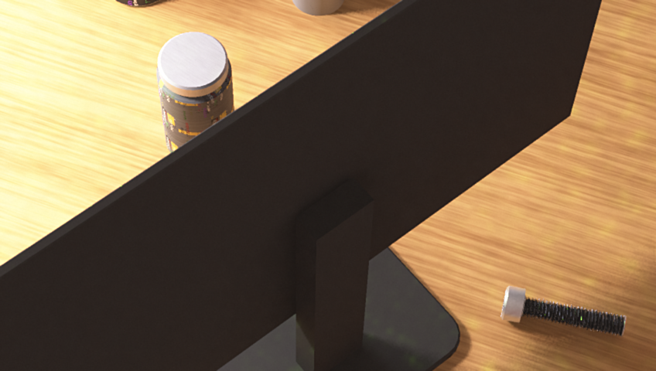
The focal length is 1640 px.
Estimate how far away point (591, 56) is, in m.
1.625
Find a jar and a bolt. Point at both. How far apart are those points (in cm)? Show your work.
Jar: at (193, 86), depth ≈ 143.8 cm
Bolt: at (559, 313), depth ≈ 146.4 cm
Offset across the image ≈ 38.2 cm
Depth offset = 146.4 - 143.8 = 2.6 cm
Total distance = √(offset across the image² + depth offset²) = √(38.2² + 2.6²) = 38.3 cm
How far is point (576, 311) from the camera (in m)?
1.465
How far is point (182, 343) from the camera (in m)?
1.250
